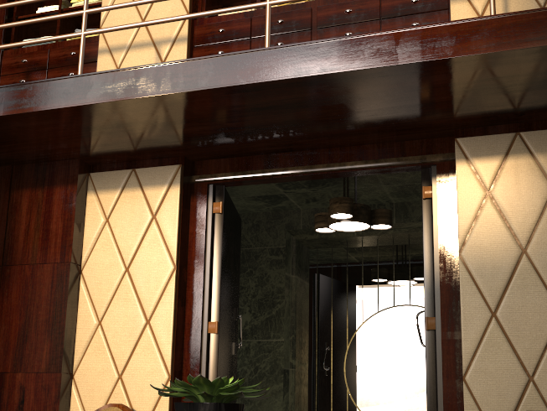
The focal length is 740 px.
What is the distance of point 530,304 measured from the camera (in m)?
3.38

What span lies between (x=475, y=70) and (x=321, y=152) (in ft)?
3.72

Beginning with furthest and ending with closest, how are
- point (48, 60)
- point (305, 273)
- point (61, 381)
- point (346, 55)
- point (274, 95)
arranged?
point (305, 273)
point (48, 60)
point (61, 381)
point (274, 95)
point (346, 55)

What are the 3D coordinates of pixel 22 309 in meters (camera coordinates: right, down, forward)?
(-1.41, 0.58, 4.15)

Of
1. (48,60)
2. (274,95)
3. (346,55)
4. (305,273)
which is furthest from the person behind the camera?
(305,273)

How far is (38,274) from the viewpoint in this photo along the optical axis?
4.18 metres

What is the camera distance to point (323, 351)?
5.58 m

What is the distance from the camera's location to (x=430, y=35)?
3093mm

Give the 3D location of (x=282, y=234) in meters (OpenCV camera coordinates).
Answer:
(0.07, 0.22, 5.60)

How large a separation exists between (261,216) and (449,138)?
2.13 meters

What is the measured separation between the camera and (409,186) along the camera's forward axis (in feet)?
16.4

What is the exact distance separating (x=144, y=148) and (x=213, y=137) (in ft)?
1.41

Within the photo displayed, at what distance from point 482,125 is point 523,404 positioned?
136 cm

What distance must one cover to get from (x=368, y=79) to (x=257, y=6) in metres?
0.64

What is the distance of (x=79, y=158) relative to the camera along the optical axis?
4315 mm

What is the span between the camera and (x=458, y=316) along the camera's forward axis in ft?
11.8

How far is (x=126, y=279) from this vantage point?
161 inches

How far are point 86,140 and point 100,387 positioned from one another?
1.33m

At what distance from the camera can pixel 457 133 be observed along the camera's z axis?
3.75 meters

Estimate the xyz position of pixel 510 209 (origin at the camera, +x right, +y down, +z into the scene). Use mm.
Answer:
(1124, 19, 3526)

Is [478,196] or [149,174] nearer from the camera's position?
[478,196]

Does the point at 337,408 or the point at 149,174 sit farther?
the point at 337,408

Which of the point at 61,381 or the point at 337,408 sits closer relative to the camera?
the point at 61,381
